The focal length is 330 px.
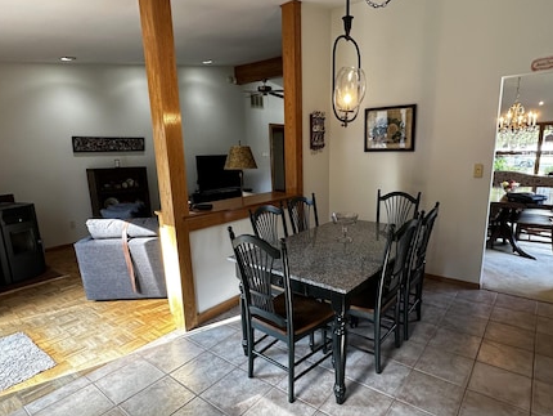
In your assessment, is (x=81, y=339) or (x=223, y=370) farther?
(x=81, y=339)

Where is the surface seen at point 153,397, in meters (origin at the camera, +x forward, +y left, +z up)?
(2.03, 0.72, -1.14)

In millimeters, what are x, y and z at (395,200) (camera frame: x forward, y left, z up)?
(3611, -1337, 81)

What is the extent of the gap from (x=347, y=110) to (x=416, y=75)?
141cm

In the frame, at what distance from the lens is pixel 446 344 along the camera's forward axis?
7.61ft

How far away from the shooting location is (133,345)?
8.64ft

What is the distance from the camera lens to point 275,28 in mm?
4146

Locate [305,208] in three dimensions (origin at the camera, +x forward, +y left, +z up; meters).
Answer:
(3.57, -0.33, -0.01)

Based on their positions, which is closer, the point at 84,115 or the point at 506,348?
the point at 506,348

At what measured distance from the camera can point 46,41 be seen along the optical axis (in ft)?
13.9

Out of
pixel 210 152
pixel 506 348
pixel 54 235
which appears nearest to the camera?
pixel 506 348

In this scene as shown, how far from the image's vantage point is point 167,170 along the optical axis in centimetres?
261

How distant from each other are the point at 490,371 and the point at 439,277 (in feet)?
5.03

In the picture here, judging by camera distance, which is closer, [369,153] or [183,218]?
[183,218]

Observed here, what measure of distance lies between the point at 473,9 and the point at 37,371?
4503mm

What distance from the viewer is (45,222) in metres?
5.55

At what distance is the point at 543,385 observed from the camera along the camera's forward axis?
1.85m

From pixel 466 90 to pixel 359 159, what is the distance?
49.9 inches

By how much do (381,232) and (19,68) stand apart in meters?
5.61

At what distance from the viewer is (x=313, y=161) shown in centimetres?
386

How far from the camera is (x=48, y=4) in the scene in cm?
317

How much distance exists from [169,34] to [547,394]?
11.2 feet

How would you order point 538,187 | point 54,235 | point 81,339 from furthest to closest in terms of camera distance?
point 54,235 > point 538,187 > point 81,339
